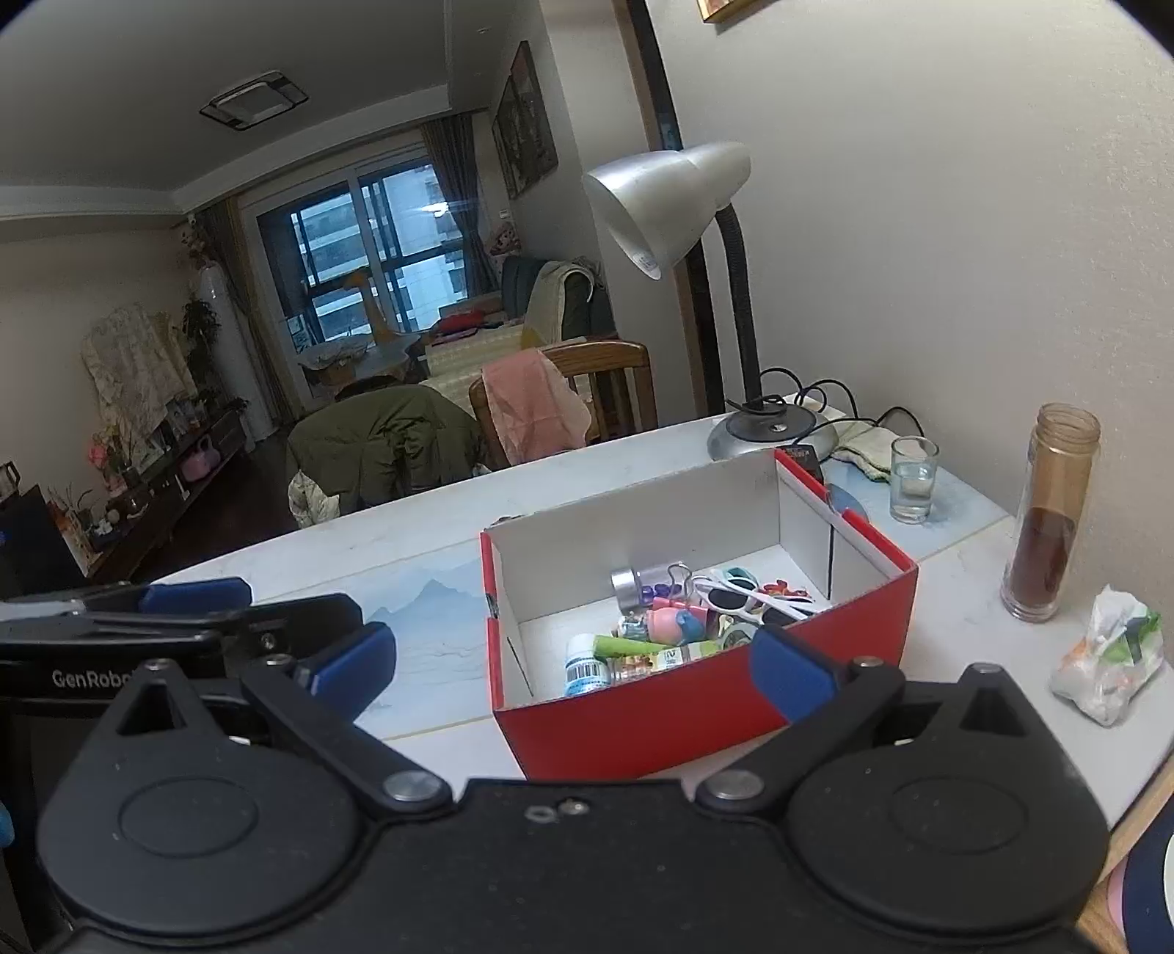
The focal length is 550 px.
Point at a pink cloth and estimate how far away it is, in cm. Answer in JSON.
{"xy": [540, 419], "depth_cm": 134.4}
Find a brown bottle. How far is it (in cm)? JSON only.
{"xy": [1041, 544], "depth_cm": 31.6}
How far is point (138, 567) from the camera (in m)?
2.44
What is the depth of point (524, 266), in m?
3.44
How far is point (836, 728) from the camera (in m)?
0.07
